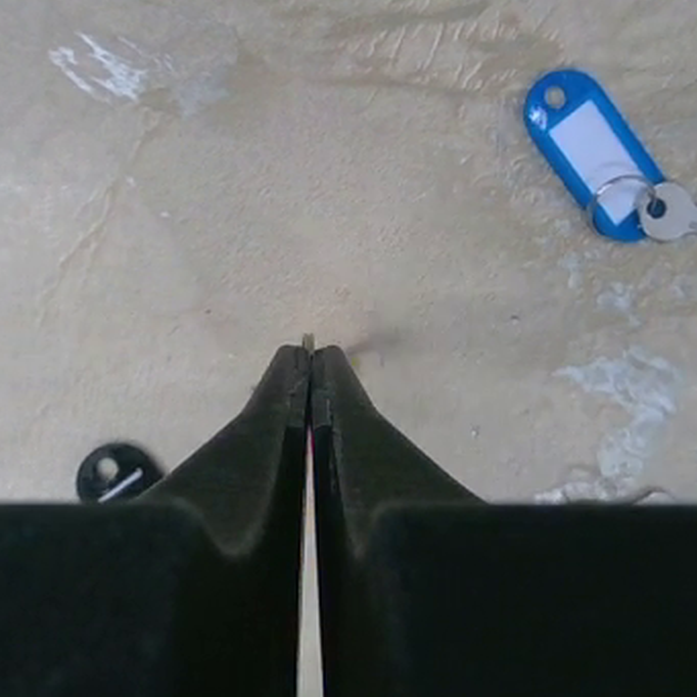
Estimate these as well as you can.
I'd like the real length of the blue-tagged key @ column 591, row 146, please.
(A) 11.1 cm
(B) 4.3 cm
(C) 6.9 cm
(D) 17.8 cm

B

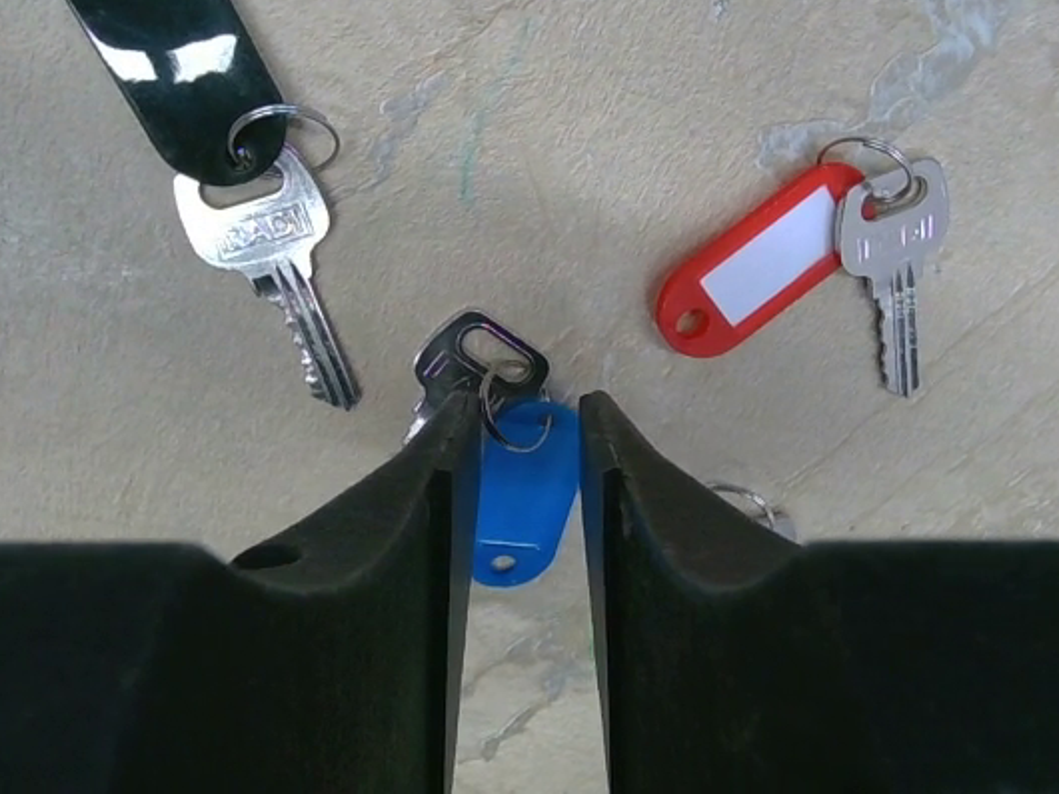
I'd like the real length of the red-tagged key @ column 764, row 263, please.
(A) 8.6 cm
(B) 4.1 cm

B

